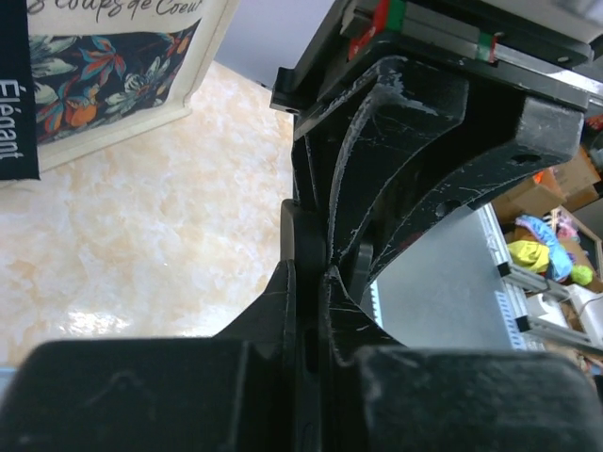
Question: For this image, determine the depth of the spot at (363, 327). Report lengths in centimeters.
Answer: Maybe 8.3 centimeters.

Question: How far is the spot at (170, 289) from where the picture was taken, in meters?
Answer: The spot at (170, 289) sits about 0.384 meters away.

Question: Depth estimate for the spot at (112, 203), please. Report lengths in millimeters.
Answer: 393 millimeters from the camera.

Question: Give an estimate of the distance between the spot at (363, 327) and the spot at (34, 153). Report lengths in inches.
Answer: Just about 14.1 inches.

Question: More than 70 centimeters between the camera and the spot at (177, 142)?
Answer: No.

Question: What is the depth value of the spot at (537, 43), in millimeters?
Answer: Approximately 88 millimeters.

